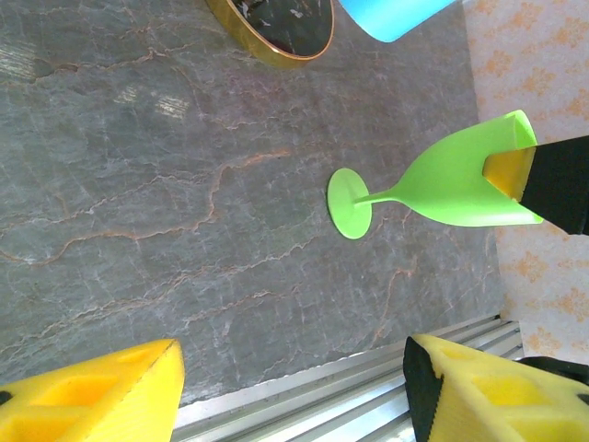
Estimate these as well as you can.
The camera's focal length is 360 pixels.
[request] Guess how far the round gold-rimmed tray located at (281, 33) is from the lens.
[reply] 31.8 cm
